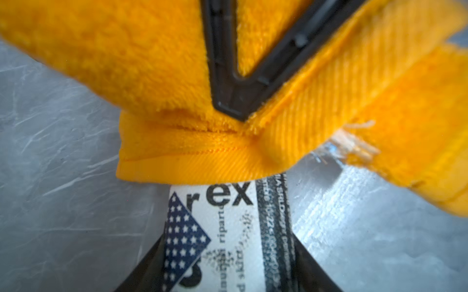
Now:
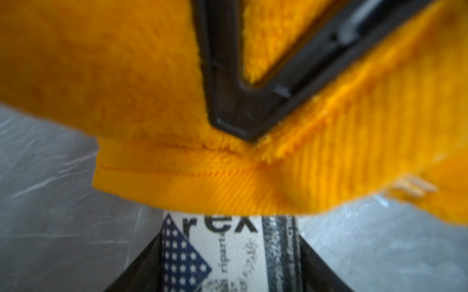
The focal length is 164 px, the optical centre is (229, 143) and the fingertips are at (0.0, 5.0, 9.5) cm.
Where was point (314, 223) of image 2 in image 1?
[304, 217]
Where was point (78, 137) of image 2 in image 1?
[100, 143]
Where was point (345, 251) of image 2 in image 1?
[333, 243]
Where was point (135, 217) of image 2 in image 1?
[148, 212]
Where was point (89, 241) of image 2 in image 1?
[108, 234]
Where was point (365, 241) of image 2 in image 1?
[351, 234]
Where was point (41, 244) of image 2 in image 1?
[66, 236]
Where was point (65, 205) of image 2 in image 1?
[88, 202]
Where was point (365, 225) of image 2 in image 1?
[350, 220]
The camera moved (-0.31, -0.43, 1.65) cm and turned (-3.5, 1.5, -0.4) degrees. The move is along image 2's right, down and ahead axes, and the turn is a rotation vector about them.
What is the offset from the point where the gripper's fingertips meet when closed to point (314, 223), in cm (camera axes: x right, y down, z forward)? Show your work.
In image 1: (304, 217)
Lens distortion: small
Without the rotation = (304, 217) rotated by (3.5, -1.5, 0.4) degrees = (297, 205)
Shift in y = 205 − 223 = -18 px
Pixels from centre = 205 − 143 = 62 px
Depth = (focal length × move down − pixels from centre × move ahead) ÷ shift = (164 × (-0.43) − 62 × 1.65) ÷ (-18) = (-70.52 − 102.3) ÷ (-18) = -172.82 ÷ (-18) = 9.6 cm
Right of the camera ≈ 5.0 cm
Down from the camera ≈ 4.4 cm
Offset = (right, down, depth) − fingertips = (5.0, 4.4, 9.6) − (0.0, 5.0, 9.5) = (5.0, -0.6, 0.1) cm
Is that point where the fingertips would close? maybe
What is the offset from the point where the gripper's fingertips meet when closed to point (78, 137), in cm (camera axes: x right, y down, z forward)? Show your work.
In image 1: (100, 143)
Lens distortion: small
Without the rotation = (100, 143) rotated by (3.5, -1.5, 0.4) degrees = (93, 132)
Shift in x = 93 − 78 = 15 px
Pixels from centre = 93 − 229 = -136 px
Depth = (focal length × move right − pixels from centre × move ahead) ÷ shift = (164 × (-0.31) − (-136) × 1.65) ÷ 15 = (-50.84 − (-224.4)) ÷ 15 = 173.56 ÷ 15 = 11.6 cm
Right of the camera = (x − centre x) × depth ÷ focal length = (78 − 229) × 11.6 ÷ 164 = -10.7 cm
Down from the camera = (y − centre y) × depth ÷ focal length = (137 − 143) × 11.6 ÷ 164 = -0.4 cm
Offset = (right, down, depth) − fingertips = (-10.7, -0.4, 11.6) − (0.0, 5.0, 9.5) = (-10.7, -5.4, 2.1) cm
Is that point where the fingertips would close? no
